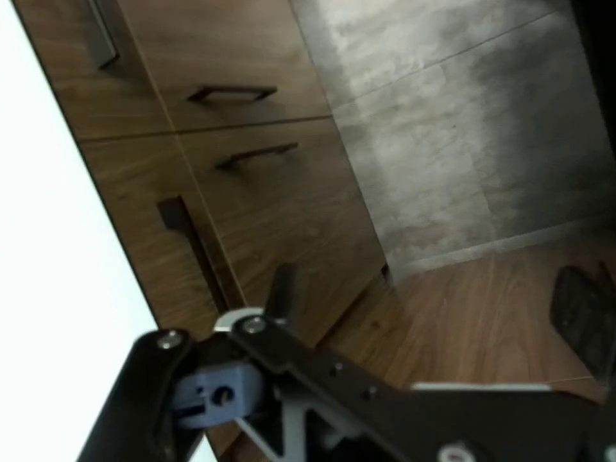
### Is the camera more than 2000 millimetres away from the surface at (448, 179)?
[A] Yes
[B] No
B

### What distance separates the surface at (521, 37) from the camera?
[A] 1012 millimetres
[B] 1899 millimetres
A

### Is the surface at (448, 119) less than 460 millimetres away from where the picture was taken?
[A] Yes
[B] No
B

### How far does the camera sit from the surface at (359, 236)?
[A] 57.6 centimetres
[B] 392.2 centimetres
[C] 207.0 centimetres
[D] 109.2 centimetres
D

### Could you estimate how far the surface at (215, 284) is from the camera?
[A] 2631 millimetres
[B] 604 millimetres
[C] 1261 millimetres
B

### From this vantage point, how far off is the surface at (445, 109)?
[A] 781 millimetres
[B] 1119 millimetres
B

